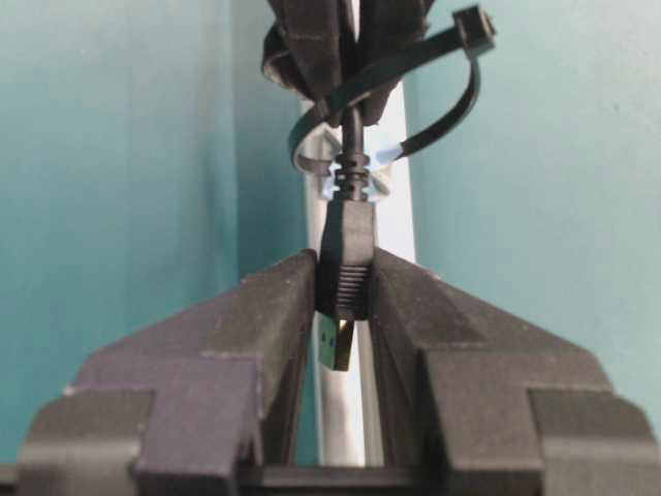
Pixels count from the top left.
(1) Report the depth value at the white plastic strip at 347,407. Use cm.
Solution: 17.8
